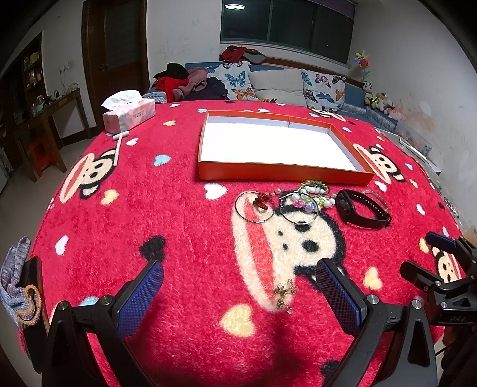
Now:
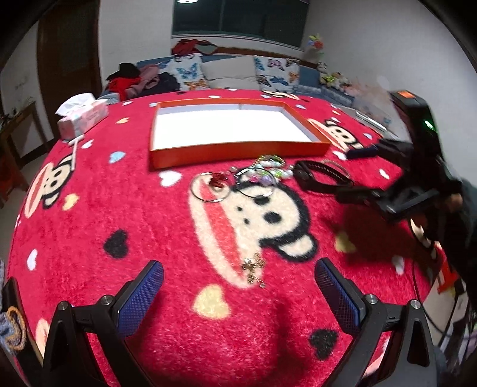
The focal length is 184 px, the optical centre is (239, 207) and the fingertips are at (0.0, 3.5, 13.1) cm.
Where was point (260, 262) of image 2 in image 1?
[291, 289]
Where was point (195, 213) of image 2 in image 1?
[237, 231]
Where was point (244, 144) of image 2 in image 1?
[291, 166]
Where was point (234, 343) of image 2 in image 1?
[251, 361]
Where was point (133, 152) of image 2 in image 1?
[178, 158]
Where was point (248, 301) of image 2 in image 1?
[273, 324]
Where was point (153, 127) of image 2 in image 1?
[202, 136]
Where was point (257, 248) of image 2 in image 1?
[291, 275]
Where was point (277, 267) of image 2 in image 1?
[306, 296]
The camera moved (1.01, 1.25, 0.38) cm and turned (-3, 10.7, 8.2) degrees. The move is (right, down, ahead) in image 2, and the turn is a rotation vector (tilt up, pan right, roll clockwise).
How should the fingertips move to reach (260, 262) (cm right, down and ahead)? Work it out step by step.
Match in image 1: (291, 289)
Lens distortion: too large to triangulate
Depth ≈ 16.5 cm
Right of the camera ≈ 2.0 cm
Down from the camera ≈ 5.1 cm
Offset = (right, down, depth) − fingertips = (2.0, 5.1, 16.5) − (0.0, 3.5, 13.1) = (2.0, 1.6, 3.4) cm
Between the fingers? no
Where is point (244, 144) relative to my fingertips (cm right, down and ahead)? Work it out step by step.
Match in image 1: (291, 166)
Lens distortion: small
Without the rotation = (291, 166) rotated by (3, -10.7, -8.2) degrees = (249, 153)
Parallax in y = 153 − 144 = 9 px, too small to triangulate
Depth ≈ 24.1 cm
Right of the camera ≈ 0.8 cm
Down from the camera ≈ -8.6 cm
Offset = (right, down, depth) − fingertips = (0.8, -8.6, 24.1) − (0.0, 3.5, 13.1) = (0.8, -12.1, 11.0) cm
Between the fingers? no
